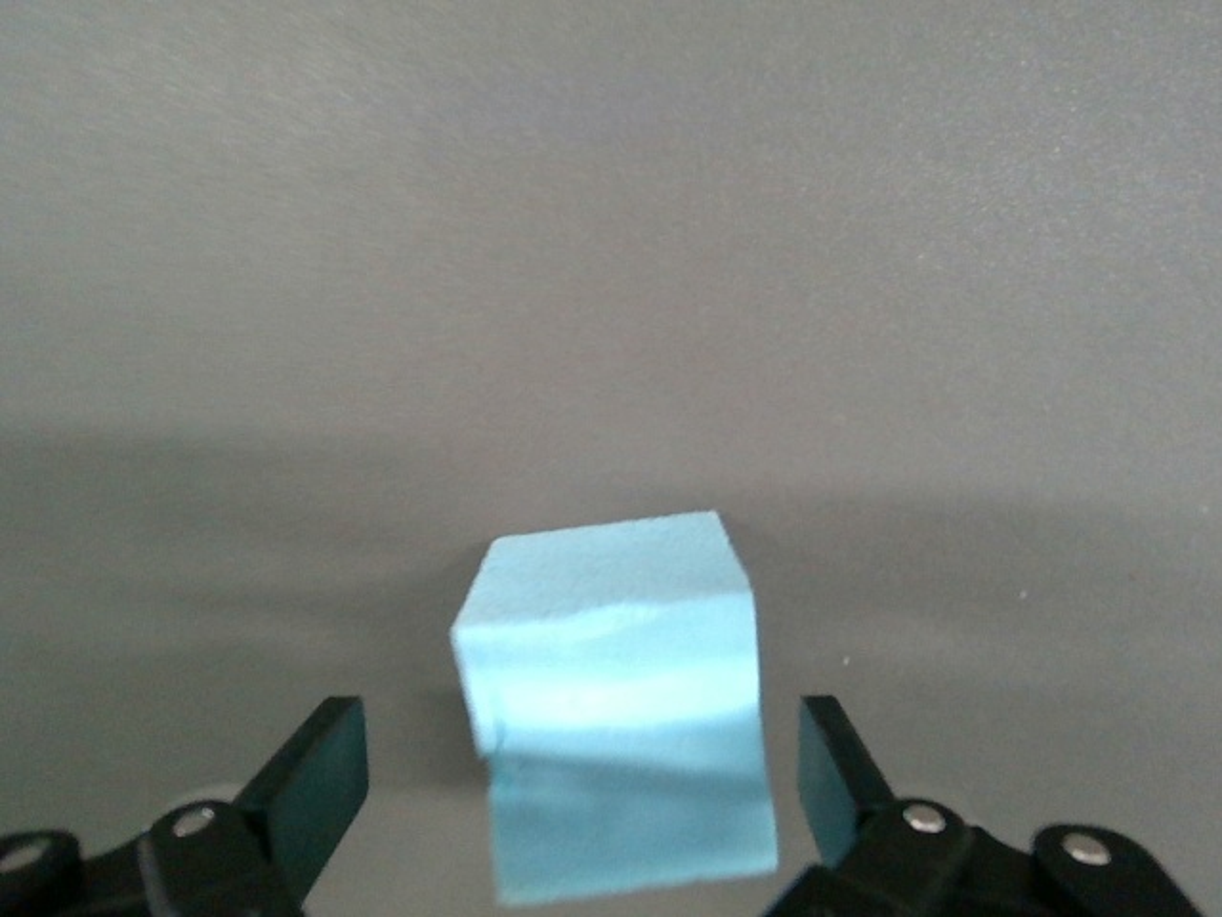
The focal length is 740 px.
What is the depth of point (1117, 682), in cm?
21.1
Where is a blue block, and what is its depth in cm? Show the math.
Position in the image: (604, 639)
Edge pixels: (473, 726), (758, 688)
Apparent size = √((758 - 473)² + (726 - 688)²) = 288 px
Actual size ≈ 5.4 cm
Distance from the camera = focal length · actual size / apparent size = 740 · 5.4 / 288 = 13.9 cm
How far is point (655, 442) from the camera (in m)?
0.19
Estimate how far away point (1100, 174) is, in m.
0.18
